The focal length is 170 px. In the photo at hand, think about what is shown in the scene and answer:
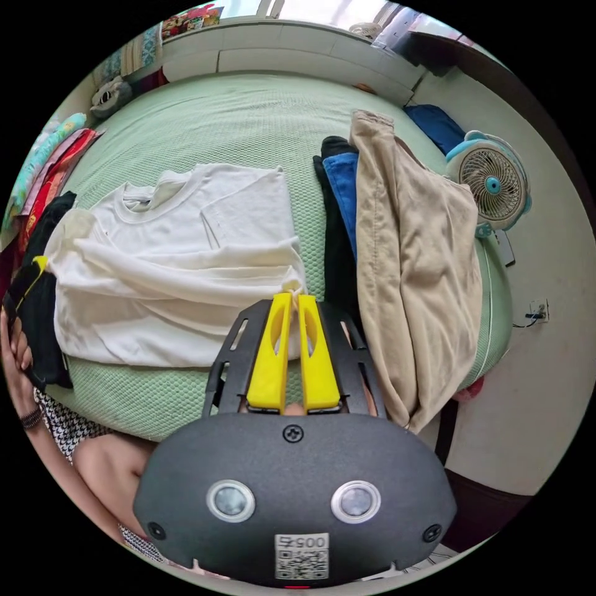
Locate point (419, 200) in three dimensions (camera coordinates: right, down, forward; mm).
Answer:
(140, -120, 153)

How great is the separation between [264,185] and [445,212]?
0.950ft

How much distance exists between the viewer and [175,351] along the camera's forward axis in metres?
0.193

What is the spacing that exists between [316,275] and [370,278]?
11.1cm

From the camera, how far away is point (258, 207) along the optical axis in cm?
24.9

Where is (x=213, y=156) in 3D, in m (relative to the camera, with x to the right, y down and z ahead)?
(-0.176, -0.296, 0.251)

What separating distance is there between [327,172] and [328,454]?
25.8 centimetres

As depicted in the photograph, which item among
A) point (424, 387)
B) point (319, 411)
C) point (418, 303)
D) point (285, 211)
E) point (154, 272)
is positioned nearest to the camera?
point (319, 411)

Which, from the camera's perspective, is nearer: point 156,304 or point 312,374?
point 312,374

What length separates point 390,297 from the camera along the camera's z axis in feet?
0.470

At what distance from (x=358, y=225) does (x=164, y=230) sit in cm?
28.9

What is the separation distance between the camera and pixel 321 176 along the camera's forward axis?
0.264 m

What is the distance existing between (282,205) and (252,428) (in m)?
0.290

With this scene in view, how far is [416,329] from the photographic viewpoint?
13.9cm

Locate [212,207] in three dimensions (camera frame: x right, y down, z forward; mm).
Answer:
(-141, -155, 236)

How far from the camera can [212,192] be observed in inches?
9.45

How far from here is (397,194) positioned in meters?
0.145

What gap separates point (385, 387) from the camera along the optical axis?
0.128 metres

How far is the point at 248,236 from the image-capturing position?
239 millimetres

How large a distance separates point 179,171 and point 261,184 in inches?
7.22

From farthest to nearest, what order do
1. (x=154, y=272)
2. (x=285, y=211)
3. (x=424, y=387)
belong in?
(x=285, y=211) > (x=154, y=272) > (x=424, y=387)

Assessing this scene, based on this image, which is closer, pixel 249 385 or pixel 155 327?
pixel 249 385

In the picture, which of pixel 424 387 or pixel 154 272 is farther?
pixel 154 272
